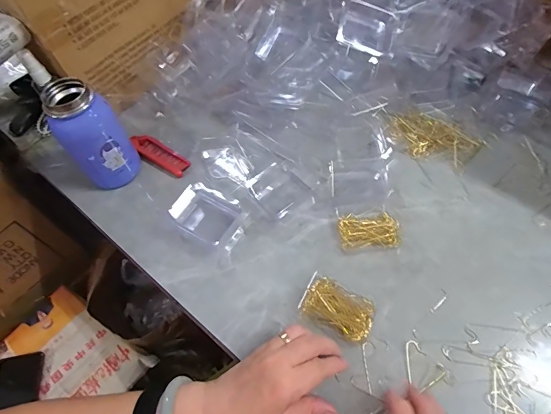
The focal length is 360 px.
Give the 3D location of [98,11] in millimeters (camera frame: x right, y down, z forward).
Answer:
(-244, -270, 501)

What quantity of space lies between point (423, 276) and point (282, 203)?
192 millimetres

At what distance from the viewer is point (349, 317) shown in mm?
376

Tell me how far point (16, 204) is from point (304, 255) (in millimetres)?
520

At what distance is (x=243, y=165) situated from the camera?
50.8 cm

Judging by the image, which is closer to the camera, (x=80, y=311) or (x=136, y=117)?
(x=136, y=117)

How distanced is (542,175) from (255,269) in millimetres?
390

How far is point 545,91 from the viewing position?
1.701ft

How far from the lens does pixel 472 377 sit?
13.83 inches

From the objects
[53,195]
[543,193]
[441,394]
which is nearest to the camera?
[441,394]

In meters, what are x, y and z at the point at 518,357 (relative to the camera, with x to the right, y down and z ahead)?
(0.239, 0.148, 0.358)

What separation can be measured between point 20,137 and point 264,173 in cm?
42.3

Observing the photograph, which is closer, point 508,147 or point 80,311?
point 508,147

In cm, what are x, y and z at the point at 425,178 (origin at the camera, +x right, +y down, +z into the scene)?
(20.1, -3.9, 48.6)

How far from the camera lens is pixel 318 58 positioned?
53.7 cm

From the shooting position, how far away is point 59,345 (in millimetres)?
682

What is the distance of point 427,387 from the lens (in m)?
0.35

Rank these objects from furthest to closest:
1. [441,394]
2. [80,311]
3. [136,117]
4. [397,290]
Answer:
[80,311] → [136,117] → [397,290] → [441,394]

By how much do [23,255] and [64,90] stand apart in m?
0.40

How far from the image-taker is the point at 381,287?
16.15 inches

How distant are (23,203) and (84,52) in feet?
0.98

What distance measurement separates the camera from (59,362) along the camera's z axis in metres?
0.66

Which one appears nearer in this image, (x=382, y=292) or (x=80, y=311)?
(x=382, y=292)
